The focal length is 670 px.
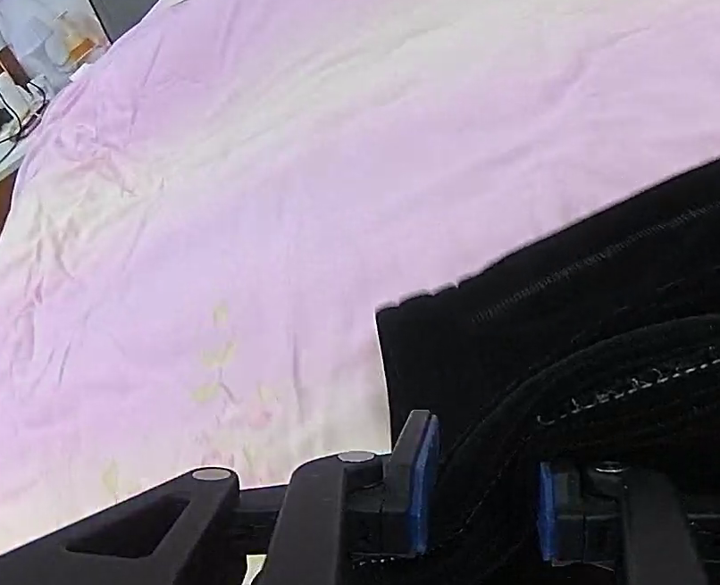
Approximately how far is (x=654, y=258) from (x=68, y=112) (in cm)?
89.5

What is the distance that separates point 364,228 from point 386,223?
0.058ft

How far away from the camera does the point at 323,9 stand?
72.7 cm

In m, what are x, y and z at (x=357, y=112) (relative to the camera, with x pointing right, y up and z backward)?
(-0.005, 0.162, -0.589)

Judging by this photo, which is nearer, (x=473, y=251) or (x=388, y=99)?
(x=473, y=251)

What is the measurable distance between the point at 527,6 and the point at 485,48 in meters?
0.07

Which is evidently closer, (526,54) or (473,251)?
(473,251)

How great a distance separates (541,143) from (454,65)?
0.511 ft

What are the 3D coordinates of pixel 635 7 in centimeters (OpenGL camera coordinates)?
(22.9, 24.8, -49.7)

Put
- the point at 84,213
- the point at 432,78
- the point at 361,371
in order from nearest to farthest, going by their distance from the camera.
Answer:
1. the point at 361,371
2. the point at 432,78
3. the point at 84,213

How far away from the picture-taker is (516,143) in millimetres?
460

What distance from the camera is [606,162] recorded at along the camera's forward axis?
40.6 cm

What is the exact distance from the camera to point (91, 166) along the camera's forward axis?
0.81 meters

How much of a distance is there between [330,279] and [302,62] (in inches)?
13.43

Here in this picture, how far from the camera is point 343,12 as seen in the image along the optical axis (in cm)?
70.8

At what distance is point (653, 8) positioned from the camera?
1.593ft

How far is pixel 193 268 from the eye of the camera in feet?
1.81

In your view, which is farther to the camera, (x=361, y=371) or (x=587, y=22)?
(x=587, y=22)

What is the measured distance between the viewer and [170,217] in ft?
2.07

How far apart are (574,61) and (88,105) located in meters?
0.71

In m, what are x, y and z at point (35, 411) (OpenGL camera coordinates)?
(-0.292, -0.104, -0.533)

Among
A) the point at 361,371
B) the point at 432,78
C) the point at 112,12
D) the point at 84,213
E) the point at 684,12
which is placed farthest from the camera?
the point at 112,12

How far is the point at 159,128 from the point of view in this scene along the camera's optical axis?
2.552 feet
